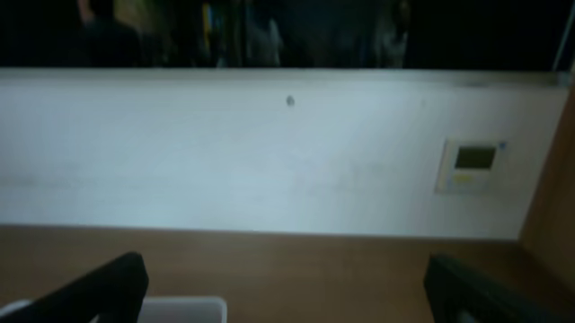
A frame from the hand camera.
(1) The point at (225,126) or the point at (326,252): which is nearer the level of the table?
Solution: It's the point at (326,252).
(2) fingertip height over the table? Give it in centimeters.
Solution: I'd estimate 37.7 centimetres.
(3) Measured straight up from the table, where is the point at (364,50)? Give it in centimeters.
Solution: It's 42.1 centimetres up.
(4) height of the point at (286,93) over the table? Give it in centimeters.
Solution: It's 34.0 centimetres up.
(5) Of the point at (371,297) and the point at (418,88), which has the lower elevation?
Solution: The point at (371,297) is lower.
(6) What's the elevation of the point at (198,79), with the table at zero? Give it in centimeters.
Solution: Its height is 36.5 centimetres.
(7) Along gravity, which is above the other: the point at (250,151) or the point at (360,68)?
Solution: It's the point at (360,68).
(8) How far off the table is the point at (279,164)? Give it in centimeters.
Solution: It's 18.0 centimetres up.
